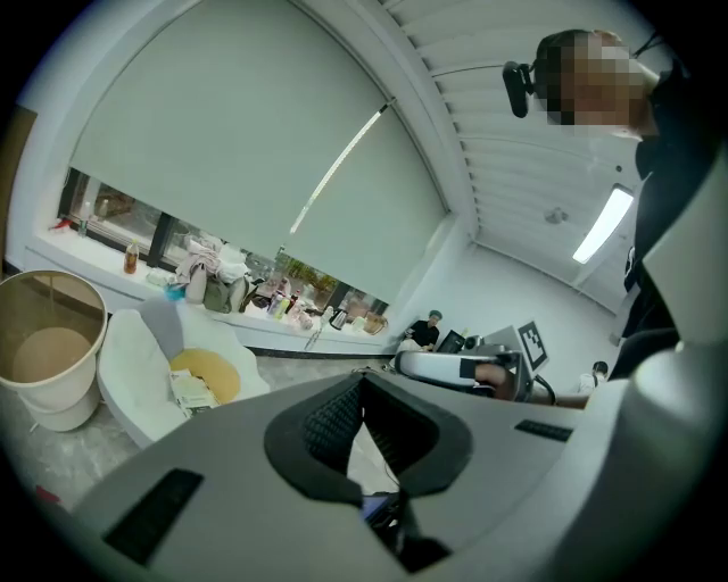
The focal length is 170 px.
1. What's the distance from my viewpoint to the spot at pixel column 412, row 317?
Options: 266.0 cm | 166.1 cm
266.0 cm
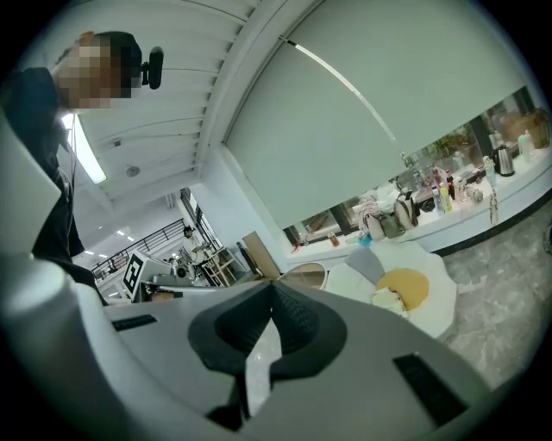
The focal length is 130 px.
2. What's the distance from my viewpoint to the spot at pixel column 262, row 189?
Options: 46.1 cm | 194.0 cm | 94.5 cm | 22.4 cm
194.0 cm
